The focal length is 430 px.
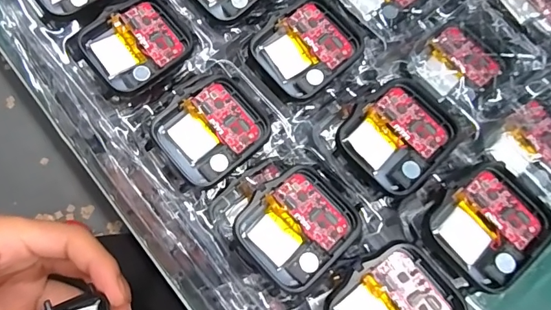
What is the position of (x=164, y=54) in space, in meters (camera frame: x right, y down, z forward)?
(-0.050, -0.045, 0.183)

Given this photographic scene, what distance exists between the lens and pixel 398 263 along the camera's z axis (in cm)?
16.7

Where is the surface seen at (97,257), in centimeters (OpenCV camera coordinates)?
(-9.4, 5.4, 21.6)

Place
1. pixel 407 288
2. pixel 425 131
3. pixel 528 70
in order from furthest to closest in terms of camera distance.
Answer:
pixel 528 70 → pixel 425 131 → pixel 407 288

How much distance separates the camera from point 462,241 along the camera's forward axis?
18.1 cm

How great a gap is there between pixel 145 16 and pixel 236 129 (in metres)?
0.066

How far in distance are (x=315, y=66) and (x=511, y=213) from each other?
0.095 m

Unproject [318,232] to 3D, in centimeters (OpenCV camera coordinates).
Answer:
(1.6, 3.0, 17.5)

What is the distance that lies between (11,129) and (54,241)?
2.867ft

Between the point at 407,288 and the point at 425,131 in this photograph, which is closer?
the point at 407,288

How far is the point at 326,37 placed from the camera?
0.193 m

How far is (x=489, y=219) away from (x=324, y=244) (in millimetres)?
65

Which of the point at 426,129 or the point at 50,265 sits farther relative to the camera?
the point at 50,265

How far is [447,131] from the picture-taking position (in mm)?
190

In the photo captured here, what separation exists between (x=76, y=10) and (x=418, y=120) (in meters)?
0.154

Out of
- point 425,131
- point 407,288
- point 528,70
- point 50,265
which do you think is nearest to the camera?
point 407,288

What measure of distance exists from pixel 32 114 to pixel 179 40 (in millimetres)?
916

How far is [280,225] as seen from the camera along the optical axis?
0.174 meters

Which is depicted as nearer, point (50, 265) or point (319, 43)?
point (319, 43)

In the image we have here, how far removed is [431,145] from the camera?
188mm

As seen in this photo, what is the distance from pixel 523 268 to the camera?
0.583 feet

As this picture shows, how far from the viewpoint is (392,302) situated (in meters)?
0.167

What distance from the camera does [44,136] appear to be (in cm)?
94.9
